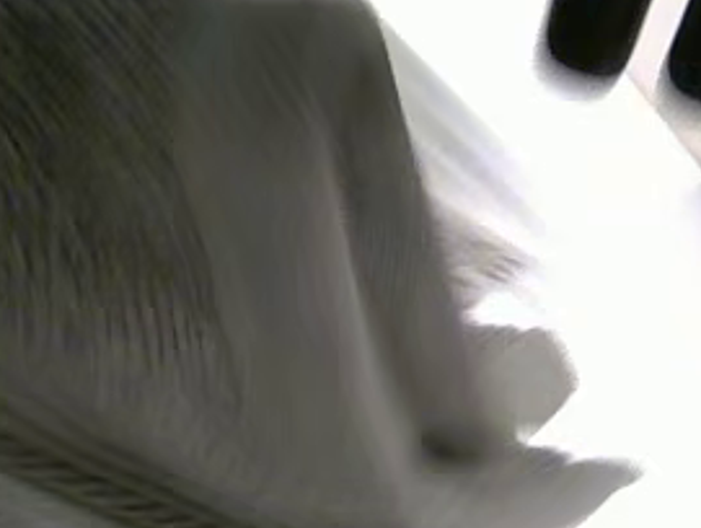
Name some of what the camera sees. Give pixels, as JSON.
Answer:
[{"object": "towel", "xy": [109, 293]}]

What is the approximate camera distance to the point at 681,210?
2.370 feet

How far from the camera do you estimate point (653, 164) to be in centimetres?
72.1

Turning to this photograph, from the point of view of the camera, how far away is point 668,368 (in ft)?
1.76

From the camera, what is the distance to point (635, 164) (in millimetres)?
678
